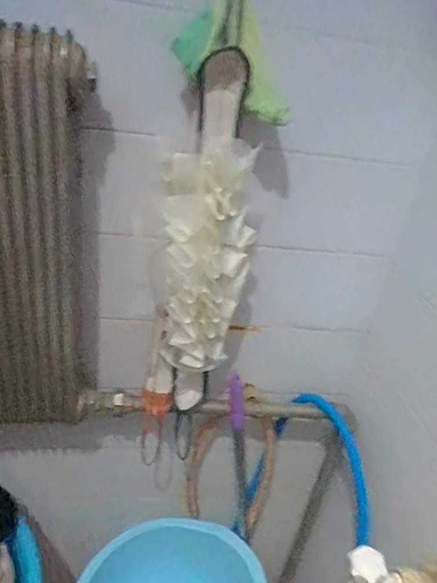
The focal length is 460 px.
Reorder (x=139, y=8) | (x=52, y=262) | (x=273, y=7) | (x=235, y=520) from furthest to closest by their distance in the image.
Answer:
(x=235, y=520)
(x=52, y=262)
(x=139, y=8)
(x=273, y=7)

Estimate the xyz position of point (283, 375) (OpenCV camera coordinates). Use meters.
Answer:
(0.121, 0.156, 0.847)

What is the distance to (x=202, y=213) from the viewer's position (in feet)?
2.029

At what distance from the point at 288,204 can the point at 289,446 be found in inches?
20.03

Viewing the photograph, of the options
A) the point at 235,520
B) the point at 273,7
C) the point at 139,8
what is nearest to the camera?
the point at 273,7

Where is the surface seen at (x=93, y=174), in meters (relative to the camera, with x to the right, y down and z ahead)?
(-0.188, -0.176, 0.681)

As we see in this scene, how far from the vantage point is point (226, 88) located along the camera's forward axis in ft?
1.802

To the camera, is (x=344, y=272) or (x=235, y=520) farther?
(x=235, y=520)

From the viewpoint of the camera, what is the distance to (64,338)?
0.760 meters

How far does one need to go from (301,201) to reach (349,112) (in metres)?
0.140

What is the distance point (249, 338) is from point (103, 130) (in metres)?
0.412

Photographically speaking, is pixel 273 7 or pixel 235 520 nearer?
pixel 273 7

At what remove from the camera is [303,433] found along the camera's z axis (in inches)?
35.96

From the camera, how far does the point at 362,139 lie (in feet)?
2.139

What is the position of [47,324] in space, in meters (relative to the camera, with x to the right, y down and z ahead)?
(-0.272, 0.053, 0.724)

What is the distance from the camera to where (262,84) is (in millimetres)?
533

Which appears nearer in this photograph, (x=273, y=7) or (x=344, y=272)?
(x=273, y=7)

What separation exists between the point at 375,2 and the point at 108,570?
3.281 ft

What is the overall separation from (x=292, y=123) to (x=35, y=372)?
1.903 feet

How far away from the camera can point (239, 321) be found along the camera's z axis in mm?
782

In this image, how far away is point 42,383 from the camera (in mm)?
798

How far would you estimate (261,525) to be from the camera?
98.7 cm

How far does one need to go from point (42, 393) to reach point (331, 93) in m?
0.672
